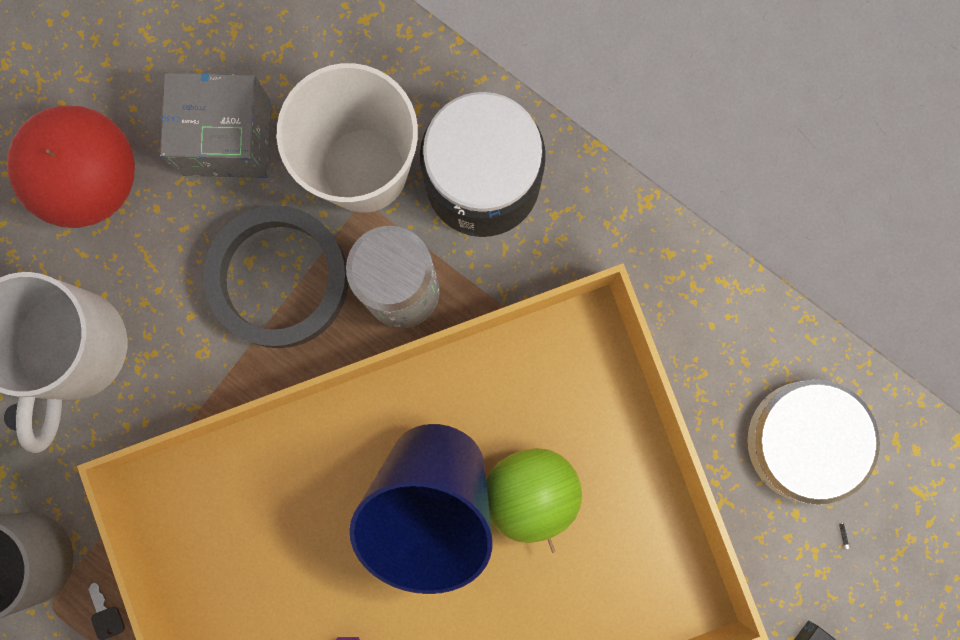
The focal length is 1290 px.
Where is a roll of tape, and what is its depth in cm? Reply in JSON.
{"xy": [236, 238], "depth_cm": 90.2}
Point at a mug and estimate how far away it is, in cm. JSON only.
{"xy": [53, 347], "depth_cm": 91.4}
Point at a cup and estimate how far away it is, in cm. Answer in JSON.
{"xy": [348, 136], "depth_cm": 92.6}
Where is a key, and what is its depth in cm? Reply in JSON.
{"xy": [104, 615], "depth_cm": 89.7}
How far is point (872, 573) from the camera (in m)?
0.902
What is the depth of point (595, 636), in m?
0.895
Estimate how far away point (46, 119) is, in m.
0.861
